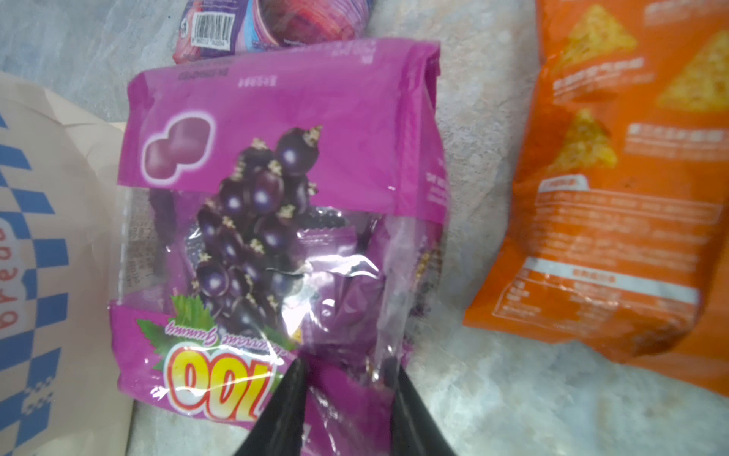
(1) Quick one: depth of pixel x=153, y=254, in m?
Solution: 0.105 meters
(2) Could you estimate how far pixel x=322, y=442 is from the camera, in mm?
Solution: 83 millimeters
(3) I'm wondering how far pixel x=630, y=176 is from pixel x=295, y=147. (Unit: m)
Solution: 0.102 meters
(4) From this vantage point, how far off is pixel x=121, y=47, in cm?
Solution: 22.9 centimeters
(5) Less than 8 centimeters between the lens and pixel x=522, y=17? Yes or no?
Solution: No
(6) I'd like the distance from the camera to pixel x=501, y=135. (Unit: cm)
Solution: 11.9 centimeters
